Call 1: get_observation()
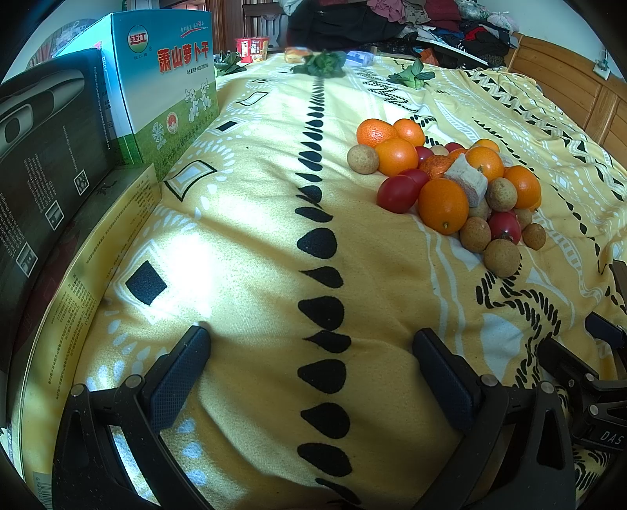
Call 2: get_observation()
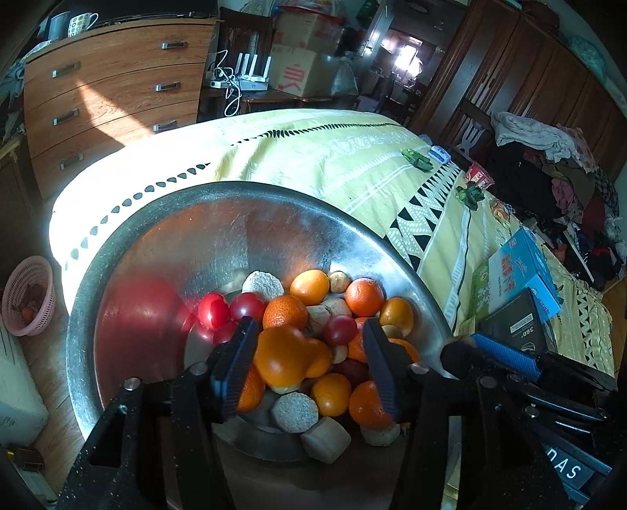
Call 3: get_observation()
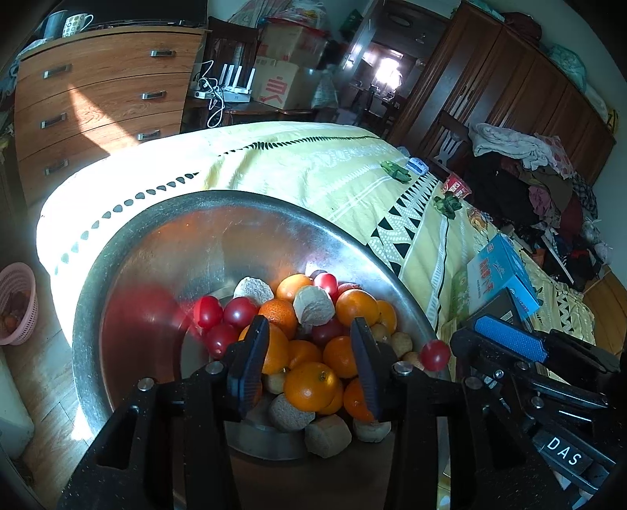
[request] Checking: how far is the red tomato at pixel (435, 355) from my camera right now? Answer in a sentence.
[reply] From the viewpoint of this photo, the red tomato at pixel (435, 355) is 15.1 cm away.
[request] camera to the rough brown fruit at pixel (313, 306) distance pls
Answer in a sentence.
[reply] From where the picture was taken, the rough brown fruit at pixel (313, 306) is about 18.8 cm away.
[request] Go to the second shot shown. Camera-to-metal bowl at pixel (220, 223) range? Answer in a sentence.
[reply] The metal bowl at pixel (220, 223) is at a depth of 18.9 cm.
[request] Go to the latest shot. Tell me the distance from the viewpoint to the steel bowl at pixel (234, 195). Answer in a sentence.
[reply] The steel bowl at pixel (234, 195) lies at roughly 20.3 cm from the camera.
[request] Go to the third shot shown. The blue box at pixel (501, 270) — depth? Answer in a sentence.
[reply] From the lens, the blue box at pixel (501, 270) is about 29.2 cm away.
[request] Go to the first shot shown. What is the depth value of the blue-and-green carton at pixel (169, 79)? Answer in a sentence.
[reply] From where the picture was taken, the blue-and-green carton at pixel (169, 79) is about 13.3 cm away.
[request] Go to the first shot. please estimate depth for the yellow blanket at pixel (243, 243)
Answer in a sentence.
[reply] Along the camera's viewing axis, the yellow blanket at pixel (243, 243) is 10.8 cm out.
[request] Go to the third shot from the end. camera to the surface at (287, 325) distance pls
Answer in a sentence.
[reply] The surface at (287, 325) has a depth from the camera of 8.8 cm.
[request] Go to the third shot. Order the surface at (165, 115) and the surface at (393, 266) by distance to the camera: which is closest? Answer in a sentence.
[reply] In the depth comparison of the surface at (165, 115) and the surface at (393, 266), the closer one is the surface at (393, 266).
